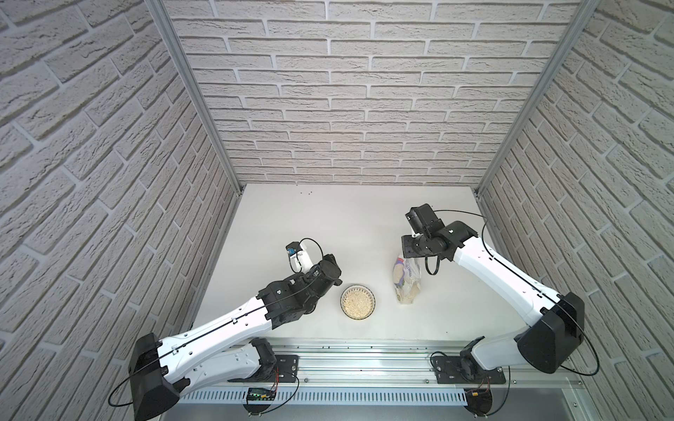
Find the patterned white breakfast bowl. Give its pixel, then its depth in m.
(357, 301), 0.827 m
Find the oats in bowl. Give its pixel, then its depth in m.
(357, 302), 0.827 m
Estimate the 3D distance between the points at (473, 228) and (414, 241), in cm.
18.5
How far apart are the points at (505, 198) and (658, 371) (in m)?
0.67
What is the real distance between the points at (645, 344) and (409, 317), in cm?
53.9
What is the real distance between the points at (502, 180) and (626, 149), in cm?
50.0
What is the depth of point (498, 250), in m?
1.05
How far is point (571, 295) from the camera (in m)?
0.44
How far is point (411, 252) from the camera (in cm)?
72.4
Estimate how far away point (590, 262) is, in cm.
69.8
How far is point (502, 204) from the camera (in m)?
1.10
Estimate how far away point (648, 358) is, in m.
0.56
